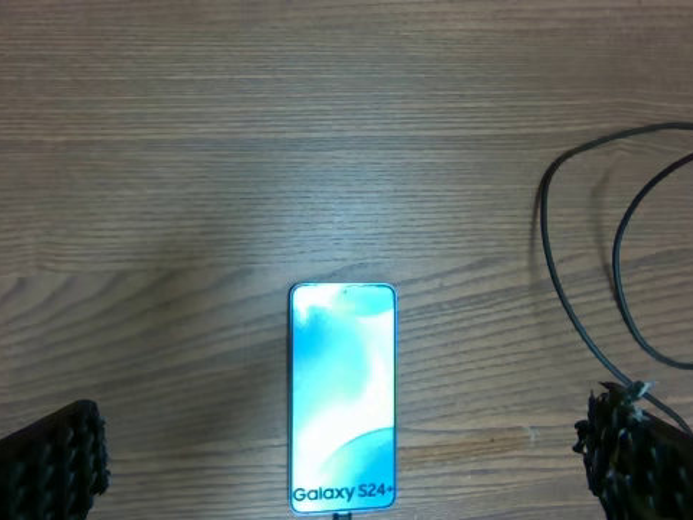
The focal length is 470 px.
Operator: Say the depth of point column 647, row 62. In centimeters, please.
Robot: I'd estimate 39.3 cm.
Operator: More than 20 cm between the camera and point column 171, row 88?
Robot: Yep.
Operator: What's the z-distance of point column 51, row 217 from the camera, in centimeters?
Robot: I'd estimate 30.5 cm.
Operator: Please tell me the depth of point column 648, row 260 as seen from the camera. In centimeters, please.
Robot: That's 38.5 cm.
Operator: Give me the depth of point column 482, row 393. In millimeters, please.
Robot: Looks like 355 mm.
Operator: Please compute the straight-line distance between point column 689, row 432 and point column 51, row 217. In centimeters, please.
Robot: It's about 51.0 cm.
